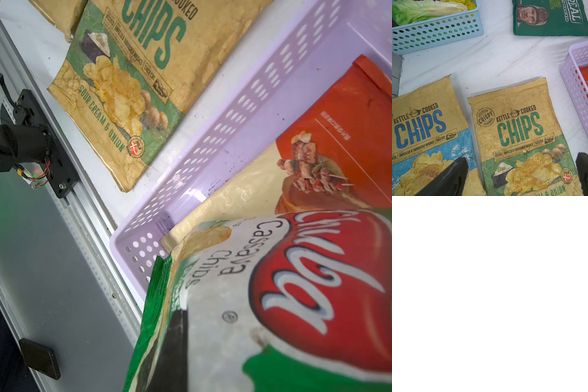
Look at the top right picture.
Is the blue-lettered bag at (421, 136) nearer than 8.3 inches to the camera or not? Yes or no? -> no
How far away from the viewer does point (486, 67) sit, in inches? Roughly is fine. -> around 13 inches
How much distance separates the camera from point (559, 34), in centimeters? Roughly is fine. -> around 31 centimeters
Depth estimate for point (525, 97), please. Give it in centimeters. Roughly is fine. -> around 28 centimeters
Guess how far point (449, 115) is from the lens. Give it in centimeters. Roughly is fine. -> around 30 centimeters
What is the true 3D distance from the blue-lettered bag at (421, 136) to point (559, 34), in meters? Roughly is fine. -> around 0.47 meters
